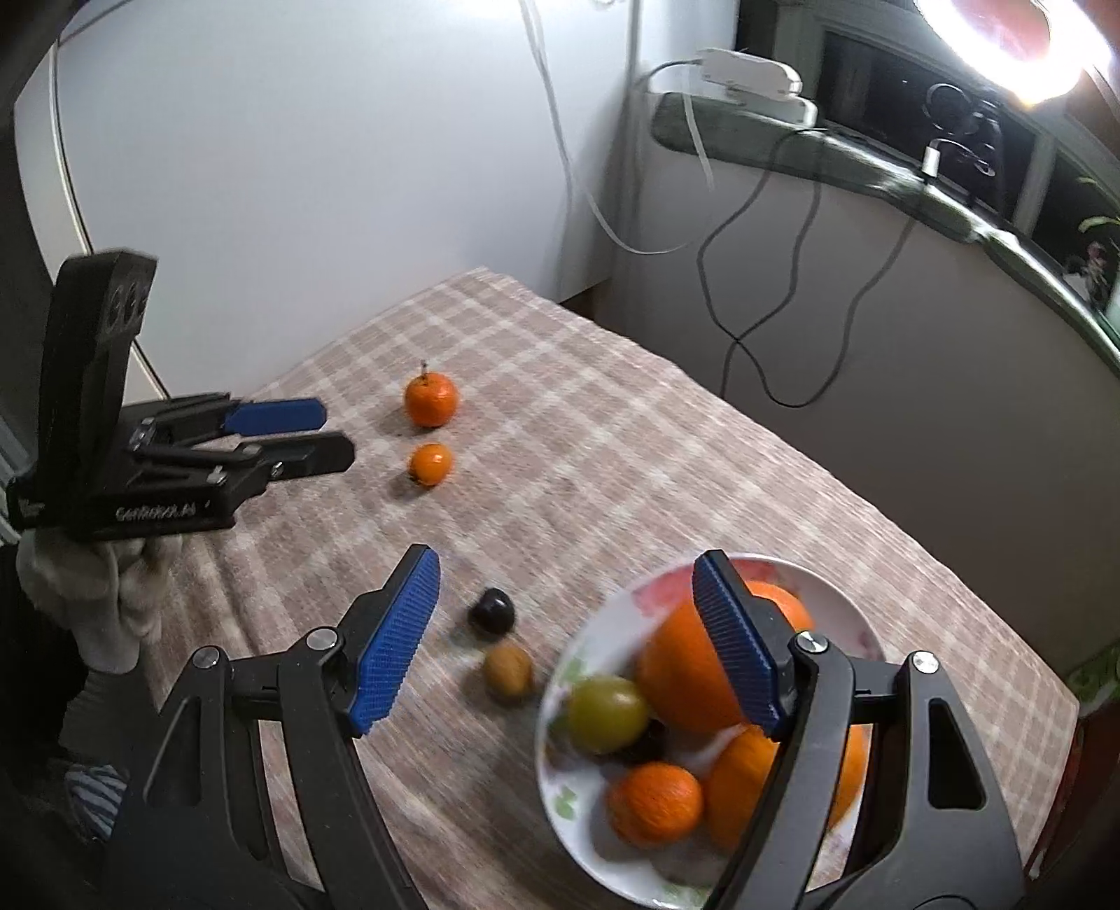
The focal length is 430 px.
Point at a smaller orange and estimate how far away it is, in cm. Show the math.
Position in the image: (433, 459)
Opposite edges: (420, 484), (440, 444)
Span in pixels = √((440 − 420)² + (484 − 444)²) = 45 px
Physical span ≈ 2.7 cm
Depth = focal length × physical span / span in pixels = 430 × 2.7 / 45 = 25.8 cm
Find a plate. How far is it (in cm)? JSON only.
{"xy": [581, 791], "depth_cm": 13.3}
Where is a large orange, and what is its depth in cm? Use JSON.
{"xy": [733, 788], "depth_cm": 10.9}
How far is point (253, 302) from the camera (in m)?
0.288
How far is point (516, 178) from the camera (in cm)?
42.4
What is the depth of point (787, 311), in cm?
46.5
